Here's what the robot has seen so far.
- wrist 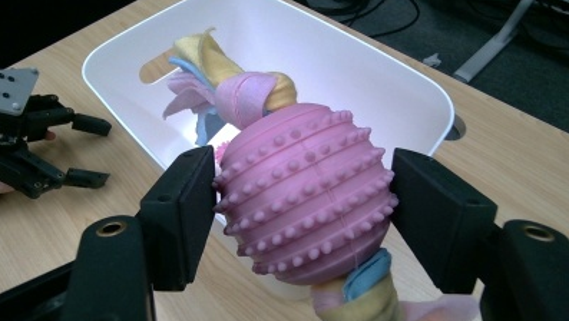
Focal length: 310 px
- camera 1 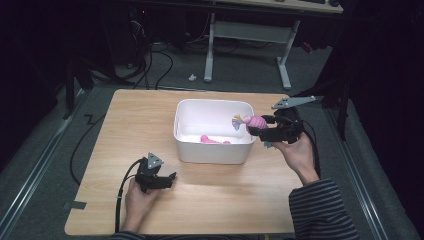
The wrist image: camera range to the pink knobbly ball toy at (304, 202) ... 3 inches
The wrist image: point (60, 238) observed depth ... 13 inches
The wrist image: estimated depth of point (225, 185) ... 4 inches
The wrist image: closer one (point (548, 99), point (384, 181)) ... point (384, 181)
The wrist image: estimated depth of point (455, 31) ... 60 inches
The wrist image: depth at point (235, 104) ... 4 inches
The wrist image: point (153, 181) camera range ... 14 inches
